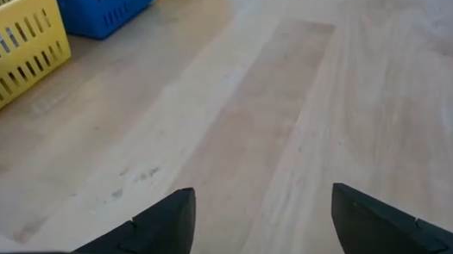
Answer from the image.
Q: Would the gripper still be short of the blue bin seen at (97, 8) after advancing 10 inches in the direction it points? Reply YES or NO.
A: NO.
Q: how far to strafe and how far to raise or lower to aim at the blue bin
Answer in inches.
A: left by 4.9 and up by 3.3
